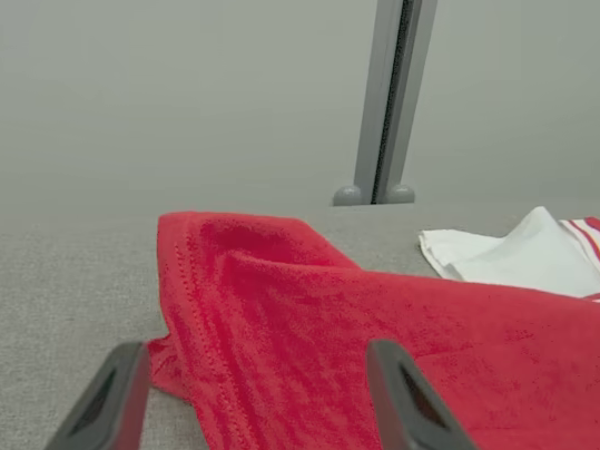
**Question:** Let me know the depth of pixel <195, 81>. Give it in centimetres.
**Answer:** About 66.2 centimetres.

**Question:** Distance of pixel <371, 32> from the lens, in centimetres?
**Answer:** That's 68.0 centimetres.

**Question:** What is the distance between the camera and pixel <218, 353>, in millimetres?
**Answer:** I'd estimate 193 millimetres.

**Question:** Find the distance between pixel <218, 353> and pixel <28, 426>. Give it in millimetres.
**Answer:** Around 84 millimetres.

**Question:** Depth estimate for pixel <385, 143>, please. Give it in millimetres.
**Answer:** 760 millimetres, roughly.

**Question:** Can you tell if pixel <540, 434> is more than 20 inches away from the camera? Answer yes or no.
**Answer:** no

